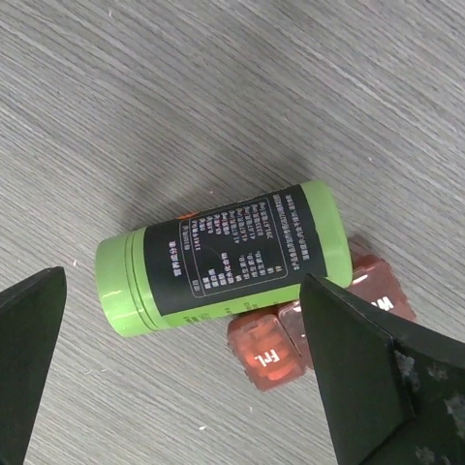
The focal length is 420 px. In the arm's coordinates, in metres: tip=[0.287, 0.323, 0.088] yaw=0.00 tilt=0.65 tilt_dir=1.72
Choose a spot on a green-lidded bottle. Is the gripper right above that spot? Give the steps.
Green-lidded bottle: at (217, 263)
Where the gripper would land: (187, 258)
Offset right in the image ≈ 0.013 m
Offset up in the image ≈ -0.001 m
Image right, in the arm's axes = (cos(yaw), sin(yaw)) = (cos(0.00), sin(0.00)) = (1.000, 0.000)
Image up, in the arm's axes = (-sin(yaw), cos(yaw)) = (0.000, 1.000)
Move = offset right × image right + offset up × image up = 0.013 × (1.000, 0.000) + (-0.001) × (0.000, 1.000) = (0.013, -0.001) m
New position = tip + move = (0.287, 0.323) + (0.013, -0.001) = (0.300, 0.322) m
Length of the move = √(0.013² + (-0.001)²) = 0.013 m
Lined up (within 0.02 m)? 0.013 < 0.02, so yes
